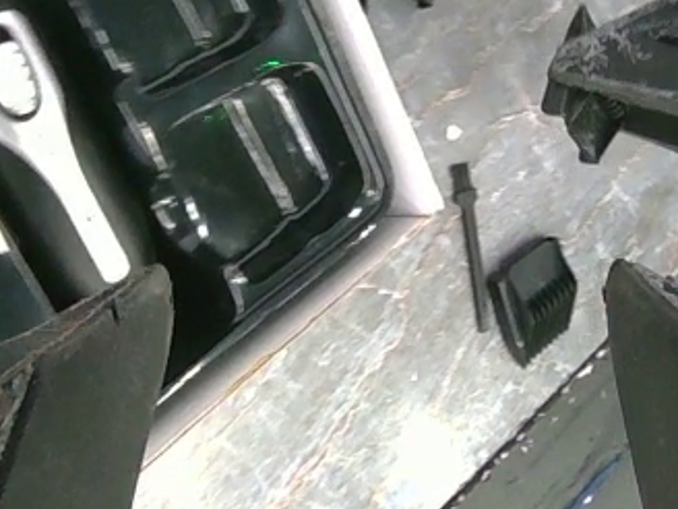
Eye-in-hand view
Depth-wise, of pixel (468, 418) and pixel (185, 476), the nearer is pixel (185, 476).
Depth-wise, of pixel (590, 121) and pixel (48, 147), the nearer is pixel (48, 147).
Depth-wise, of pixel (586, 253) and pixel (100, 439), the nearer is pixel (100, 439).
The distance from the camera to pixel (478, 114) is 37 centimetres.
